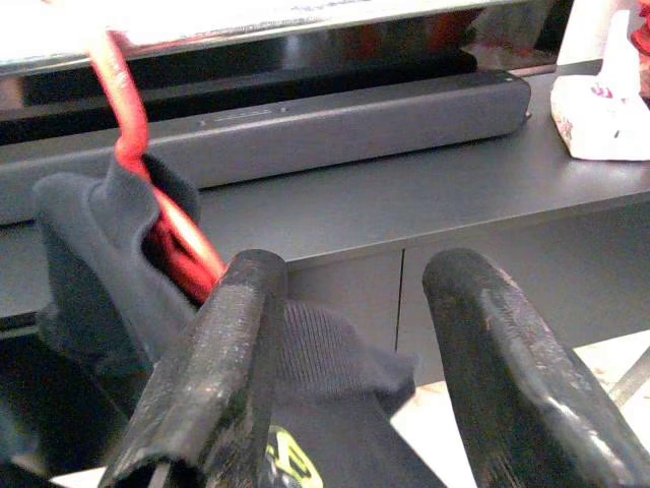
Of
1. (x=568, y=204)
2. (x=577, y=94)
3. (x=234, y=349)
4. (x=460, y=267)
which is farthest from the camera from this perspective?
(x=577, y=94)

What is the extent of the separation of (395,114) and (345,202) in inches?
5.32

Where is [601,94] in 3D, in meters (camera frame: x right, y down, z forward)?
(0.364, -0.198, 0.543)

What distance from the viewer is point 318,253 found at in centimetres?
42.0

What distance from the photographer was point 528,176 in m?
0.49

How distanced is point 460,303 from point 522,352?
0.02m

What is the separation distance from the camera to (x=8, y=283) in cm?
42.4

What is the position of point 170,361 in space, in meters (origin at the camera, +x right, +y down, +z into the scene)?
(-0.023, 0.017, 0.061)

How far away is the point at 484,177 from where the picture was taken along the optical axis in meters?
0.49

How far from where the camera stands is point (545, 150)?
524mm

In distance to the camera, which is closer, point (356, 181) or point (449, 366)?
point (449, 366)

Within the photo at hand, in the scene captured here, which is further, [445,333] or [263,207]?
[263,207]

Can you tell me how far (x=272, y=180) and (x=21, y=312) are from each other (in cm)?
29.8

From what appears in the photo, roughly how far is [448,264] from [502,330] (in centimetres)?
2.7

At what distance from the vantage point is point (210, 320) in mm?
64

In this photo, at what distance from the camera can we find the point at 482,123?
54.4cm

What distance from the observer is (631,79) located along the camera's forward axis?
1.644ft

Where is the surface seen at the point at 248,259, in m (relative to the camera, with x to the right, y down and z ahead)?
(-0.017, 0.003, 0.087)

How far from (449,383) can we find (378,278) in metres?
0.37

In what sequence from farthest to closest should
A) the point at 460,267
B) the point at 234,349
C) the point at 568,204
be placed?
the point at 568,204 → the point at 460,267 → the point at 234,349

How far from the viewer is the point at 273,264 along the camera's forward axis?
8.8cm

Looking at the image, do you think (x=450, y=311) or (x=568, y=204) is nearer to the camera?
(x=450, y=311)

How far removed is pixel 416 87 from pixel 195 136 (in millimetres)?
284
